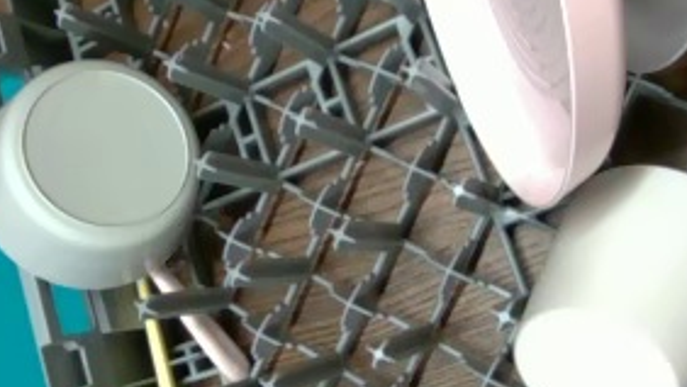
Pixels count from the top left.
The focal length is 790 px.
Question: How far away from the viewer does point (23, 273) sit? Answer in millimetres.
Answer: 383

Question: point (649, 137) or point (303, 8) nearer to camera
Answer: point (649, 137)

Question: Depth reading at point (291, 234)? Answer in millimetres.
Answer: 436

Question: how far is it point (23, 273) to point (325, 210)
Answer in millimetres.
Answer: 158

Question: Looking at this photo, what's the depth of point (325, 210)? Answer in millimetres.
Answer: 418

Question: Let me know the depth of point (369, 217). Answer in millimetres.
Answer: 423

